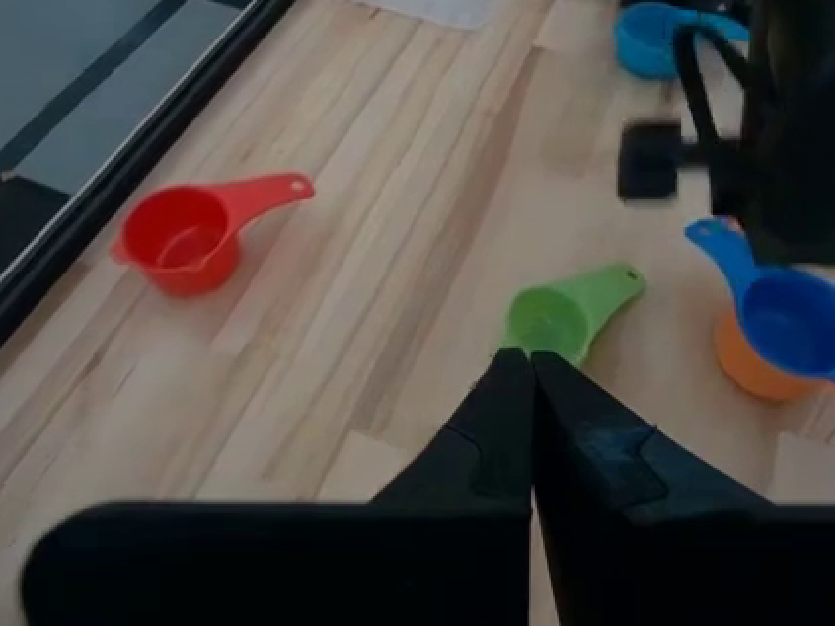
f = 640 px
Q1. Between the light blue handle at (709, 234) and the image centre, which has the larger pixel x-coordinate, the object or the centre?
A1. the object

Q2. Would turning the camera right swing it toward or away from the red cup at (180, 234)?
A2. away from

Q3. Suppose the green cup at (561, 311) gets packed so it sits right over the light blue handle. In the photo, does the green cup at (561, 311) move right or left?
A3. right

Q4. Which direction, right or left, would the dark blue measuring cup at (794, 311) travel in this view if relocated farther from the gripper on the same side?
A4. right

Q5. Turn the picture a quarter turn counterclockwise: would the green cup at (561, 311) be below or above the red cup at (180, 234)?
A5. above

